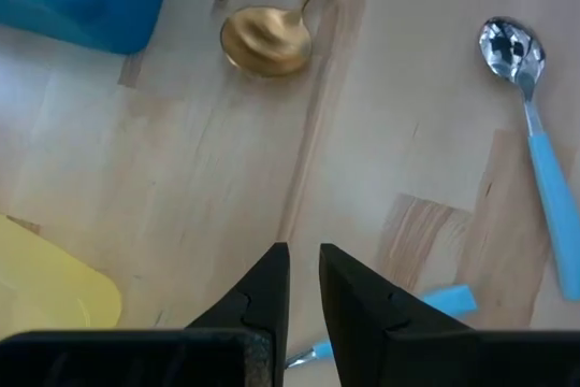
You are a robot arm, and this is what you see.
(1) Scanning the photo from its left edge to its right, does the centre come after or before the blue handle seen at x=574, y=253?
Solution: before
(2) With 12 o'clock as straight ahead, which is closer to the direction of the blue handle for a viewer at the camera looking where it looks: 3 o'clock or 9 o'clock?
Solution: 3 o'clock
